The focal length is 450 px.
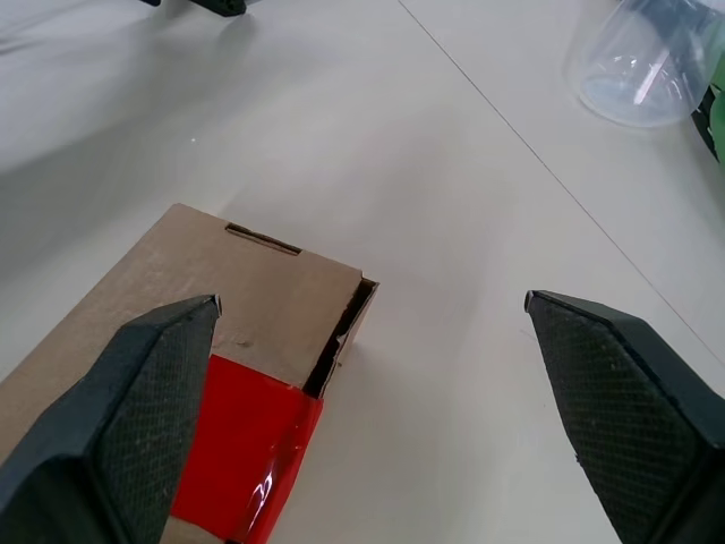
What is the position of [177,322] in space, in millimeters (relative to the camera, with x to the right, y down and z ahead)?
(-31, 10, 79)

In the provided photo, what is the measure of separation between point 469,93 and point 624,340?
0.346 m

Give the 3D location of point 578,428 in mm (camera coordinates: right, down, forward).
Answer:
(41, 29, 81)

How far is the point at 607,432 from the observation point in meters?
0.072

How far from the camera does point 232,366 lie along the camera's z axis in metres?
0.139

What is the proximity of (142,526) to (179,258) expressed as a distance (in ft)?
0.388

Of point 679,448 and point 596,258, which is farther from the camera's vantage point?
point 596,258

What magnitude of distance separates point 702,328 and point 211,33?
0.429 m

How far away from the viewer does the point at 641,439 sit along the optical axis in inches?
2.53

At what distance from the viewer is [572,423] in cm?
8.3

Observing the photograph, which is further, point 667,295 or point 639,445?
point 667,295

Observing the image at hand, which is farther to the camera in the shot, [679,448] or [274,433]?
[274,433]

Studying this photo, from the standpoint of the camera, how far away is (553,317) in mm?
91

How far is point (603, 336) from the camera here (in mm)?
73

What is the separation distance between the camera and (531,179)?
0.317m

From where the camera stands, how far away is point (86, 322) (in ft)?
0.494

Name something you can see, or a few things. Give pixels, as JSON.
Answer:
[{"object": "red tape", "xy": [245, 442]}]

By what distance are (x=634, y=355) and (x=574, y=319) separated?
0.015 metres
